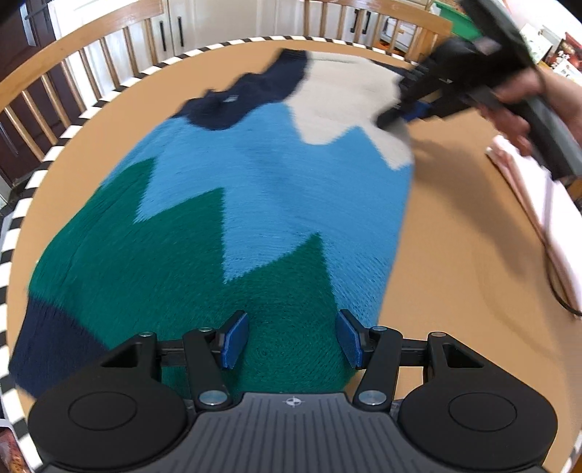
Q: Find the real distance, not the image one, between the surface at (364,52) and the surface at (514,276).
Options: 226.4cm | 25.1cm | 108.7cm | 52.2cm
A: 52.2cm
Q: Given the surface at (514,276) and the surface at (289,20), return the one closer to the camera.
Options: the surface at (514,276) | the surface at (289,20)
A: the surface at (514,276)
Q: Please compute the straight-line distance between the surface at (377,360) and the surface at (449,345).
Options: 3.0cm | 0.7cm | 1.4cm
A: 3.0cm
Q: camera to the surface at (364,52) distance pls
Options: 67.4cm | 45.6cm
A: 45.6cm
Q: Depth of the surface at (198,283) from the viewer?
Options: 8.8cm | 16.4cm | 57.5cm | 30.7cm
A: 16.4cm
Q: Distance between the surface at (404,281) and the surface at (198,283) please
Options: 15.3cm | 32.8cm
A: 15.3cm
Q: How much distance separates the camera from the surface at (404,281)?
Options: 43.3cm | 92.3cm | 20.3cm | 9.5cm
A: 20.3cm
